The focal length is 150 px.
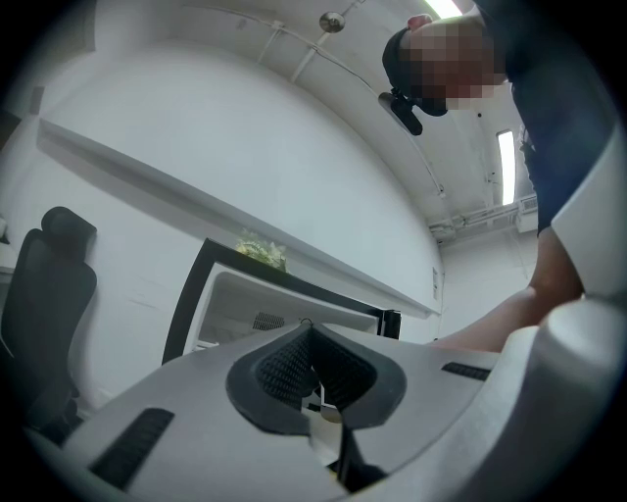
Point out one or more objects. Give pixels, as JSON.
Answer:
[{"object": "fridge doorway", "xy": [235, 295]}]

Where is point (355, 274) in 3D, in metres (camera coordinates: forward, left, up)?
(0.911, -0.265, -0.149)

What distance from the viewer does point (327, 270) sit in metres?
0.836

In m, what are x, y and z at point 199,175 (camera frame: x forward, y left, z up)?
(0.456, 0.444, 0.295)

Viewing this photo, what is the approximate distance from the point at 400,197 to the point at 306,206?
4.726 feet

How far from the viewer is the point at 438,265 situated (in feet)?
7.098

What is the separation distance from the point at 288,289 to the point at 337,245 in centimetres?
63.5

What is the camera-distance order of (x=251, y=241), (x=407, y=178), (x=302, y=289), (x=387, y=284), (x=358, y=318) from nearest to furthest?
(x=302, y=289), (x=358, y=318), (x=251, y=241), (x=387, y=284), (x=407, y=178)

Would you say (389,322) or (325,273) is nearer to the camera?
(389,322)

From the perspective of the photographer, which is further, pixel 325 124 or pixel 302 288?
pixel 325 124

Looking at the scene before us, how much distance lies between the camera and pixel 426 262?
1.729 m

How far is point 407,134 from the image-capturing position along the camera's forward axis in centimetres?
113.4

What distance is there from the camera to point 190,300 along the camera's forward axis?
0.121 m

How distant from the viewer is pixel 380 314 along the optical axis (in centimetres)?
32.4

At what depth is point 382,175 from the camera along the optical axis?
141.8 centimetres

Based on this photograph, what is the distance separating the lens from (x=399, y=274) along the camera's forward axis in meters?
1.163

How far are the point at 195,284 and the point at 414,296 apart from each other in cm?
169.5

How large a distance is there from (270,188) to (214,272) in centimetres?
58.8
